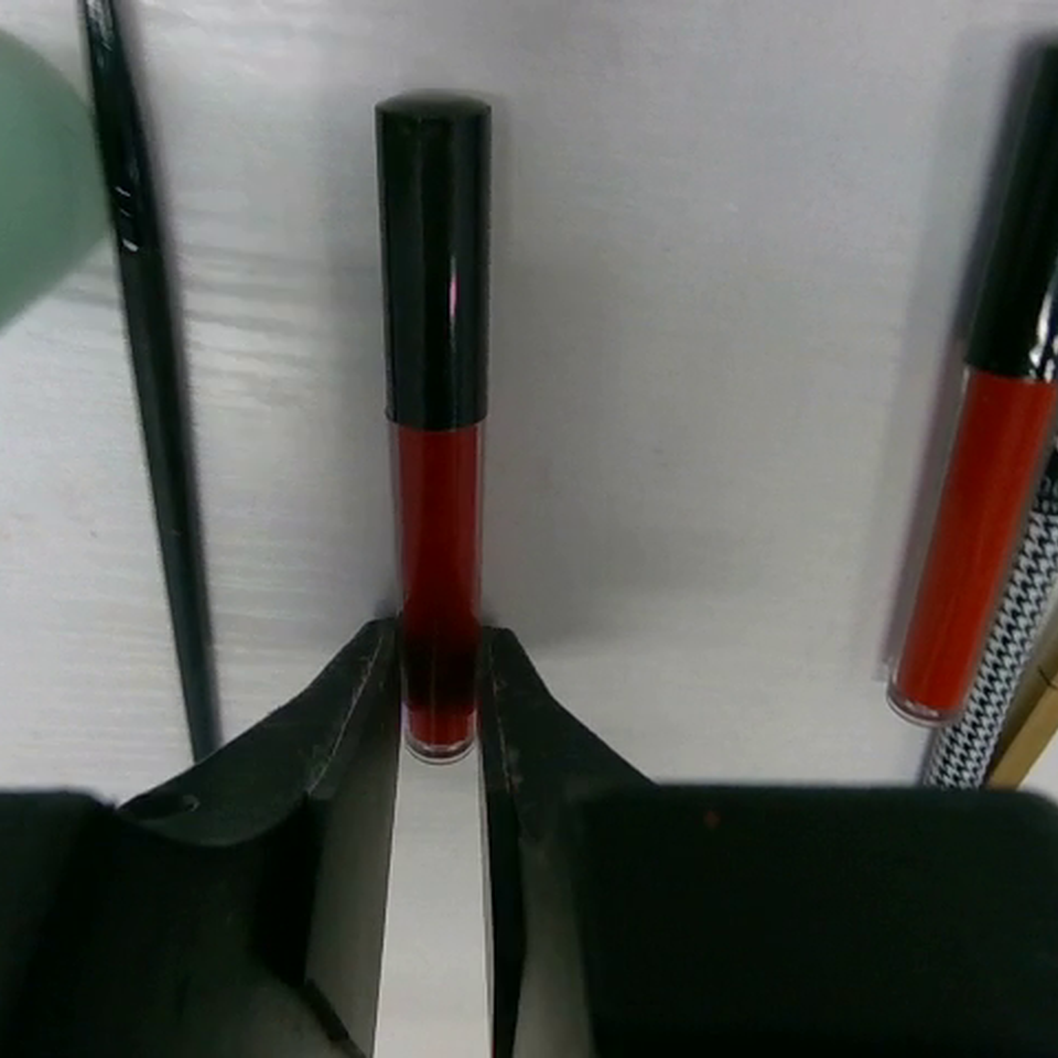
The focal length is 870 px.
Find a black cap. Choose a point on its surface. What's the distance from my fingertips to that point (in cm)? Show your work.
Where the fingertips would meet: pixel (442, 641), depth ≈ 14.9 cm
Black cap: pixel (430, 133), depth ≈ 9.3 cm
Forward = object depth − fingertip depth = 9.3 − 14.9 = -5.6 cm
Right of the fingertips ≈ 0.1 cm
Down from the fingertips ≈ -6.1 cm
Straight-line distance = √(forward² + right² + down²) = √((-5.6)² + 0.1² + (-6.1)²) = 8.3 cm
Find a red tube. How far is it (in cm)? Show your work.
Location: (1008, 413)
Edges: (934, 538), (1011, 558)
Apparent span = √((1011 − 934)² + (558 − 538)²) = 80 px
Actual span ≈ 1.1 cm
Depth = focal length × actual span ÷ apparent span = 870 × 1.1 ÷ 80 = 12.0 cm
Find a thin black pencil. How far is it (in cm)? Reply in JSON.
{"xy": [157, 358], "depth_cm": 11.7}
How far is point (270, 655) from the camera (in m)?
0.150
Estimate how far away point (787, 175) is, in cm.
10.6
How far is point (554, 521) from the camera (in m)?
0.135
